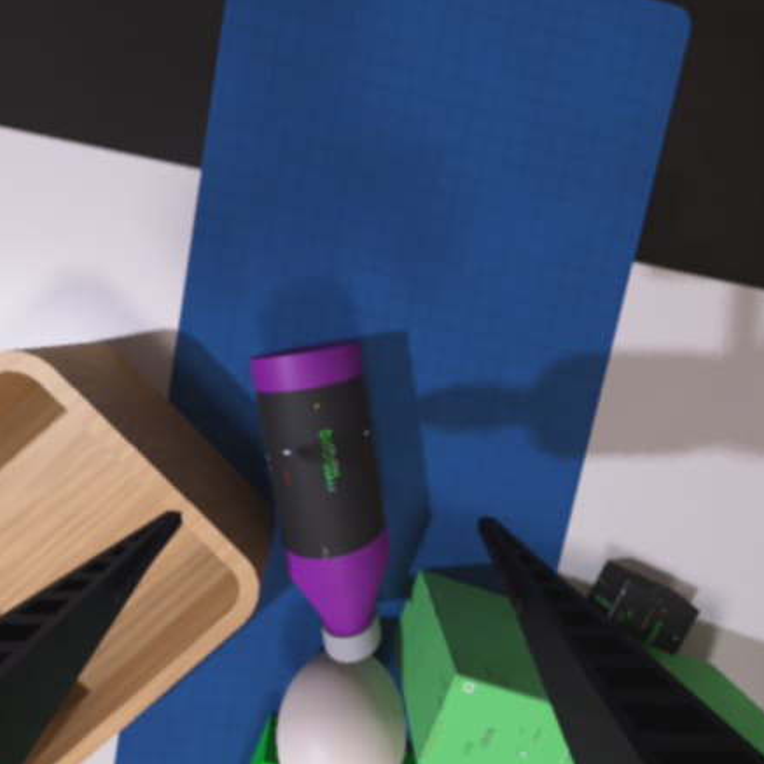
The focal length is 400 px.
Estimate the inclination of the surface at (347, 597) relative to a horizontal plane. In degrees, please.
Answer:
24
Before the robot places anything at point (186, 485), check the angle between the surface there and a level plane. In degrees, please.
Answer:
89
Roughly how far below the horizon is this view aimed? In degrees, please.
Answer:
79
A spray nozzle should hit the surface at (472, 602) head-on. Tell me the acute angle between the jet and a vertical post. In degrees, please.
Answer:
90
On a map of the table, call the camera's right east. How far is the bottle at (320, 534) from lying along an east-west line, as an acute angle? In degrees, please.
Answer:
82
